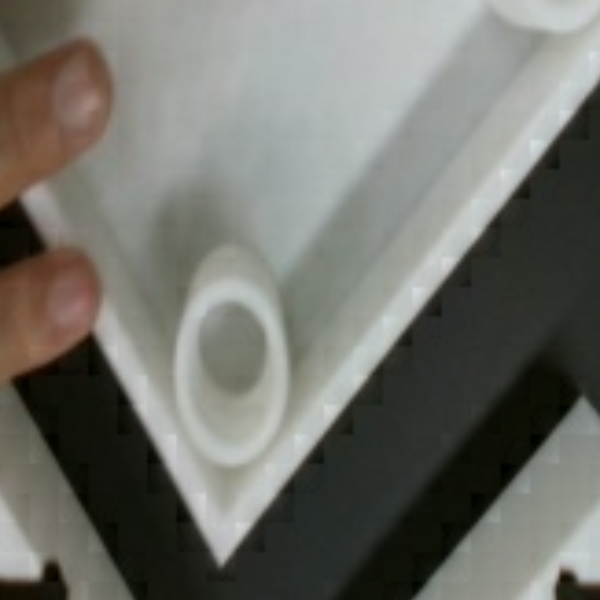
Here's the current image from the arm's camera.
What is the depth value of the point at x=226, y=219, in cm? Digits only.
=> 18.2
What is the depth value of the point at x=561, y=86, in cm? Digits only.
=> 16.8
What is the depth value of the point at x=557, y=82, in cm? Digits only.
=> 16.9
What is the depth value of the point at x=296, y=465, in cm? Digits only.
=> 19.8
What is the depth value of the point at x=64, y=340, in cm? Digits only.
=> 14.9
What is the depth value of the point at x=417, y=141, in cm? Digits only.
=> 18.3
